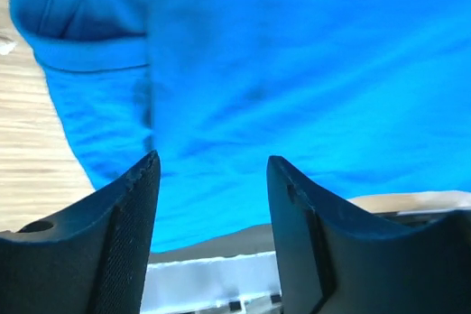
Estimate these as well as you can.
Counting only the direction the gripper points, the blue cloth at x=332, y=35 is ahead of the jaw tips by 5.5 cm.
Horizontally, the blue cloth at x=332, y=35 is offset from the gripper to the right.
